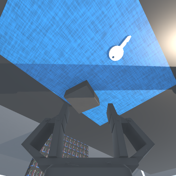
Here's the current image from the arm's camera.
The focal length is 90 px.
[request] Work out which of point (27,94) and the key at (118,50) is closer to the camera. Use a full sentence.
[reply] Between point (27,94) and the key at (118,50), the one closer to the camera is the key at (118,50).
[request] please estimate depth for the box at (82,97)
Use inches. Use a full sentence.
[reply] Seen from the camera, the box at (82,97) lies at a depth of 7.6 in.
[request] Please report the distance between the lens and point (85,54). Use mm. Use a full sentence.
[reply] In this image, the depth of point (85,54) is roughly 171 mm.
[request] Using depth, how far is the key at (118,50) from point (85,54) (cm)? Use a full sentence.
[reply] The key at (118,50) and point (85,54) sit about 6.1 cm from each other.
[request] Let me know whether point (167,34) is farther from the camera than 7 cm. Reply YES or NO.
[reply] YES.
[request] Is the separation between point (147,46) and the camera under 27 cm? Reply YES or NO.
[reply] YES.
